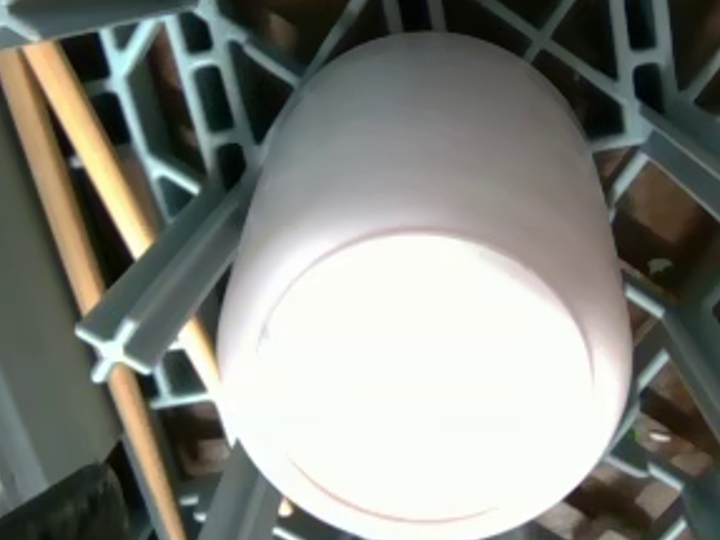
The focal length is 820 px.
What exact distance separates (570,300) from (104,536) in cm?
6.1

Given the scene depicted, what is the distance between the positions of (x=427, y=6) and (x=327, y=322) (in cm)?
10.1

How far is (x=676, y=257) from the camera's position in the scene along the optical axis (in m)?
0.208

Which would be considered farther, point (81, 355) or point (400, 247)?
point (81, 355)

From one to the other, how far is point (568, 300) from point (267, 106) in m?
0.113

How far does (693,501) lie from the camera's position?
0.692ft

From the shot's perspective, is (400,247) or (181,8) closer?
(400,247)

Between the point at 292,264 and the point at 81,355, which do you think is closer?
the point at 292,264

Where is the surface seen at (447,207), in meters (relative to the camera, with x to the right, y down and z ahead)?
(0.011, -0.008, 0.100)

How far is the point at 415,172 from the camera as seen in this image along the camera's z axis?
0.106 meters

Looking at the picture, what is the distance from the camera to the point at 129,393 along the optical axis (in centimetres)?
21.5

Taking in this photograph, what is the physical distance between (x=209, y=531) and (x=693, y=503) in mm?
127

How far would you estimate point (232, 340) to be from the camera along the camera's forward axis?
109 millimetres

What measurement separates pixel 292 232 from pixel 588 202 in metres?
0.045

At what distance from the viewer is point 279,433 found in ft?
0.366

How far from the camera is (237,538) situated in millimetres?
159

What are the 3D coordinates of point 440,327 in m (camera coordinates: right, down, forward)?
(0.010, 0.007, 0.103)

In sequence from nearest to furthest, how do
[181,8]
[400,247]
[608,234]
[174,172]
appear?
[400,247] < [608,234] < [181,8] < [174,172]

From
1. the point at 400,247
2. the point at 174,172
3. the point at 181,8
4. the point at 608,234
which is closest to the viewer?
the point at 400,247

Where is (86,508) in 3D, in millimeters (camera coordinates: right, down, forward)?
(-29, 25, 90)

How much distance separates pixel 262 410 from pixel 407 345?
2.2 cm

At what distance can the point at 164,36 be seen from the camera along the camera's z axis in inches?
7.66

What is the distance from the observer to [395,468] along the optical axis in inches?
4.43
